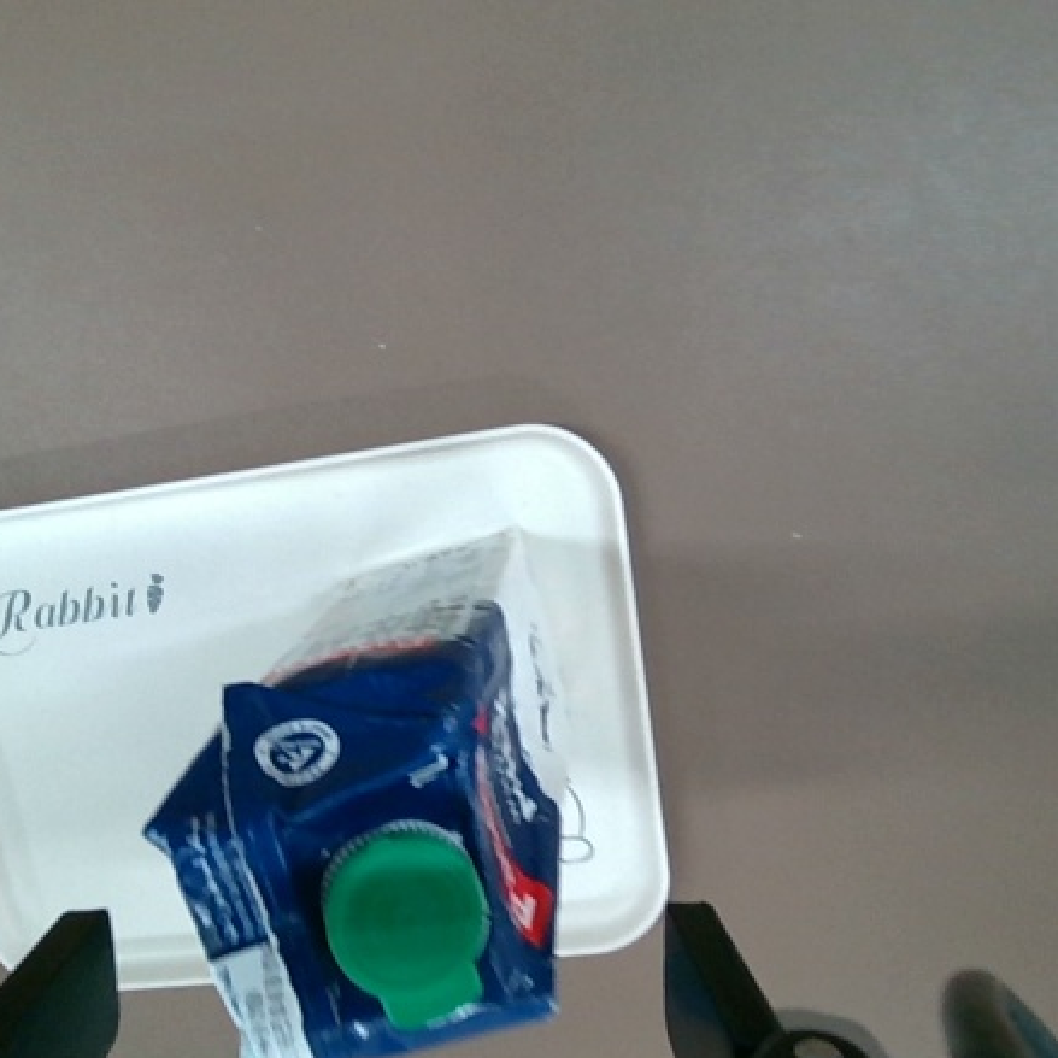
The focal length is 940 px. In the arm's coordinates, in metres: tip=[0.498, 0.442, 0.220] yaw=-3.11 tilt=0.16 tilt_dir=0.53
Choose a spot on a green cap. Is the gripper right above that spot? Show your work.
Green cap: at (401, 926)
Spot straight below the gripper: (403, 884)
Offset right in the picture: about 0.000 m
Offset up in the picture: about -0.007 m
Picture right, in the arm's axes = (cos(yaw), sin(yaw)) = (cos(-3.11), sin(-3.11)) = (-1.000, -0.032)
Picture up, in the arm's axes = (-sin(yaw), cos(yaw)) = (0.032, -1.000)
Move = offset right * picture right + offset up * picture up = 0.000 * (-1.000, -0.032) + (-0.007) * (0.032, -1.000) = (0.000, 0.007) m
New position = tip + move = (0.498, 0.442) + (0.000, 0.007) = (0.498, 0.449) m
Length of the move = sqrt(0.000^2 + 0.007^2) = 0.007 m
Lined up (within 0.02 m)? 0.007 < 0.02, so yes
